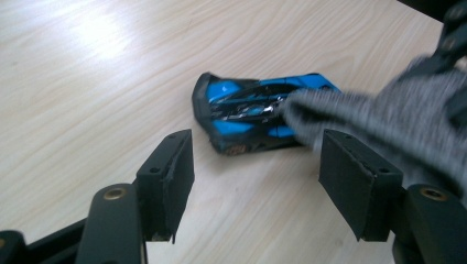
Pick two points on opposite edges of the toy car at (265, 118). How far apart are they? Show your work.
Physical span ~ 6.3 cm
Edge pixels: (265, 79), (265, 150)
Span in the image = 150 - 79 = 71 px
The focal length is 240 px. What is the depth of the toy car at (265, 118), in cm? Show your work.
Depth = focal length * physical span / span in the image = 240 * 6.3 / 71 = 21.3 cm
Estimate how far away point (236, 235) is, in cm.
17.2
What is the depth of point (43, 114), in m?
0.202
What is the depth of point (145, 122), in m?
0.211
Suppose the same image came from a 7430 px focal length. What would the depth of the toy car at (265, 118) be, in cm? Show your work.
Depth = focal length * physical span / span in the image = 7430 * 6.3 / 71 = 659.3 cm
